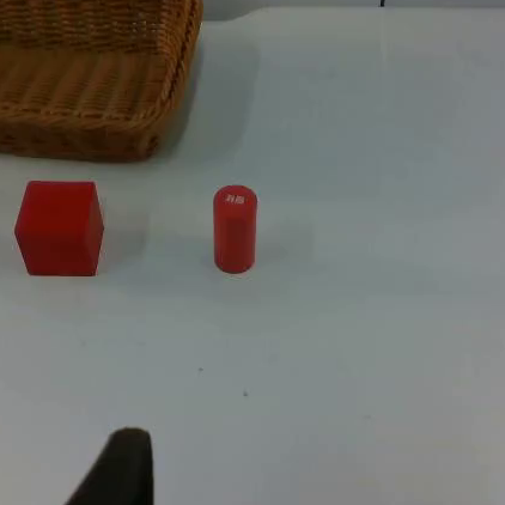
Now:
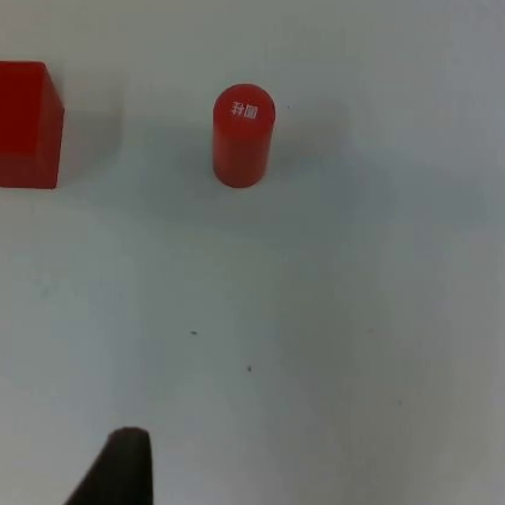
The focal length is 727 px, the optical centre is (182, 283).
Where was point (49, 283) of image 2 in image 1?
[87, 338]
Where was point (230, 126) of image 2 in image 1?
[225, 211]
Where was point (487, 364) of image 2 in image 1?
[436, 388]
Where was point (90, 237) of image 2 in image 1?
[120, 307]
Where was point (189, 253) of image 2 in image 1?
[197, 316]
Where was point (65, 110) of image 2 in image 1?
[104, 228]
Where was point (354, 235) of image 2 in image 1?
[324, 303]
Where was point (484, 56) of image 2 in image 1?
[411, 194]
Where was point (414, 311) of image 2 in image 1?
[374, 353]
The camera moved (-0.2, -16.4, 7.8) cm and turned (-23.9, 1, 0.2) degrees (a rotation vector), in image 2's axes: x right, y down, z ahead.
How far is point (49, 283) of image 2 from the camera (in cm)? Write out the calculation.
Same point in image 1: (87, 338)
Lens distortion: small
Corrected for the turn = (87, 338) rotated by (23.9, -1, -0.2) degrees = (68, 25)
Parallax in y = 25 - 283 = -258 px
Pixels from centre = 25 - 283 = -258 px
Depth = (focal length * move down - pixels from centre * move ahead) / parallax = (727 * (-16.4) - (-258) * 7.8) / (-258) = (-11922.8 - (-2012.4)) / (-258) = -9910.4 / (-258) = 38.4 cm
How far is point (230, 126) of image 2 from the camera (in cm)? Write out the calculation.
Same point in image 1: (225, 211)
Lens distortion: small
Corrected for the turn = (225, 211) rotated by (23.9, -1, -0.2) degrees = (216, -129)
Parallax in y = -129 - 126 = -255 px
Pixels from centre = -129 - 283 = -412 px
Depth = (focal length * move down - pixels from centre * move ahead) / parallax = (727 * (-16.4) - (-412) * 7.8) / (-255) = (-11922.8 - (-3213.6)) / (-255) = -8709.2 / (-255) = 34.2 cm
